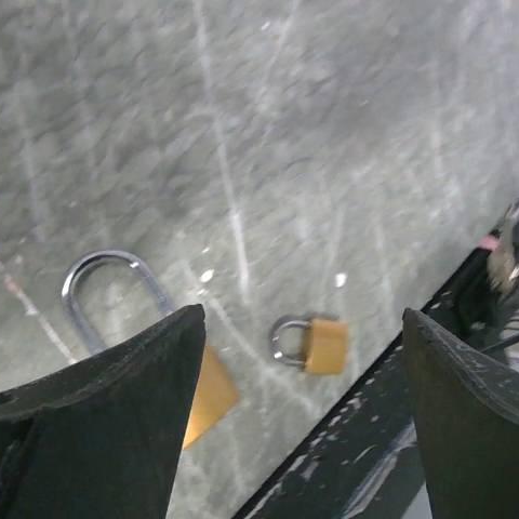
How far forward until the jaws are level with the large brass padlock at (215, 399)? A rough figure will do.
=> ~1 in
Before grasping the large brass padlock at (215, 399), does the gripper need to go left? Answer yes or no.
=> yes
The small brass padlock at (323, 351) is how far from the camera? A rough figure will do.
=> ~13 in
